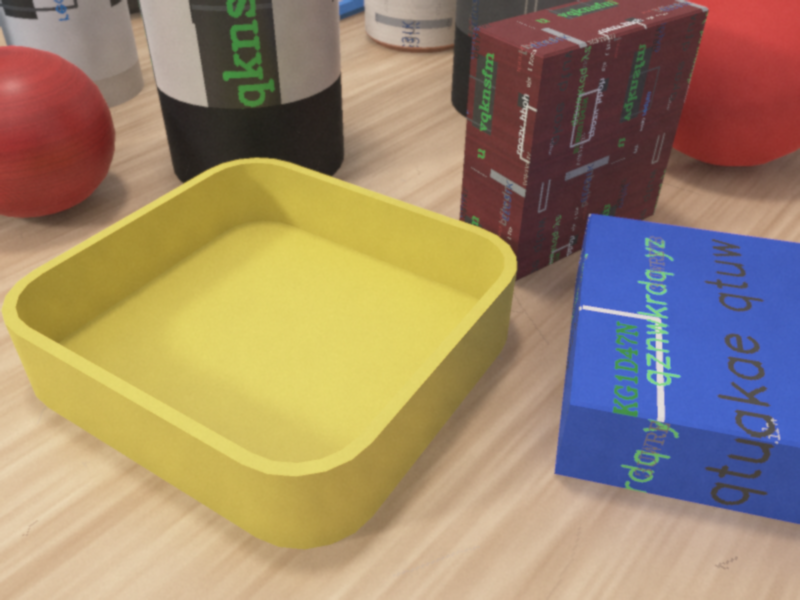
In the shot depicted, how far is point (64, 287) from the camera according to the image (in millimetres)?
222

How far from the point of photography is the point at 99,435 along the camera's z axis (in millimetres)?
200

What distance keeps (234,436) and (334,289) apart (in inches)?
2.71

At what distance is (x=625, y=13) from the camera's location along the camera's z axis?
23.8 centimetres

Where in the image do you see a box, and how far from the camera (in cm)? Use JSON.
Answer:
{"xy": [573, 119], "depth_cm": 23.1}

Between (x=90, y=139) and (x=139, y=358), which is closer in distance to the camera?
(x=139, y=358)

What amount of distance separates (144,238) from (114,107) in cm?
15.8

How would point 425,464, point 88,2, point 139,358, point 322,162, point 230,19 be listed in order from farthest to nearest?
point 88,2, point 322,162, point 230,19, point 139,358, point 425,464

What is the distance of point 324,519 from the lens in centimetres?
17.0

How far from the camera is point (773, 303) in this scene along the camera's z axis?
8.14 inches

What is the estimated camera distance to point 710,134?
29.7 centimetres

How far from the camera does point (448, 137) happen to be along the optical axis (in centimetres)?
34.7

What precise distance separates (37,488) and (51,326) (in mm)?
54

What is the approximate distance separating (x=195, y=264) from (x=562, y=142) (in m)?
0.133

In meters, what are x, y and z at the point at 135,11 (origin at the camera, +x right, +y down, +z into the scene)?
(-0.170, -0.186, 0.473)

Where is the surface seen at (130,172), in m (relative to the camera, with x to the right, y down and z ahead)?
(-0.117, -0.055, 0.317)

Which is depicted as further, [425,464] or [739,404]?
[425,464]

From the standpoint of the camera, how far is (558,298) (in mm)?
253
